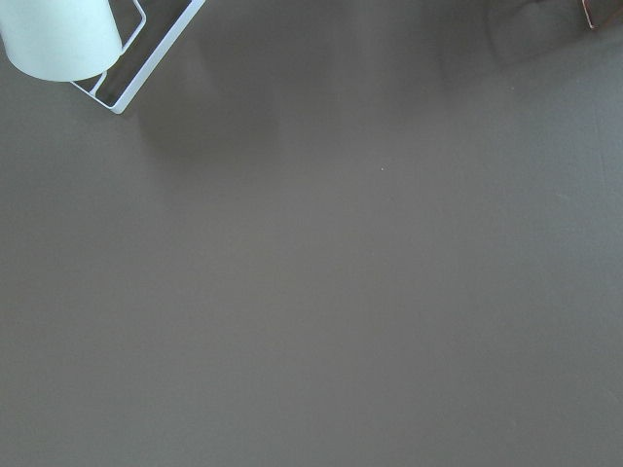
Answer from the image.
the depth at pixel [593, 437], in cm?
Approx. 35.7 centimeters.
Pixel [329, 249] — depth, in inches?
Approx. 14.9 inches.
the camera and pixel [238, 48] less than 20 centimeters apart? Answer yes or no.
No.
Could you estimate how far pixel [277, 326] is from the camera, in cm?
Approx. 37.7 centimeters.
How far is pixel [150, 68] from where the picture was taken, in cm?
Approx. 40.0 centimeters.
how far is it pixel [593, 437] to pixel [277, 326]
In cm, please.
Approx. 26.6 centimeters.
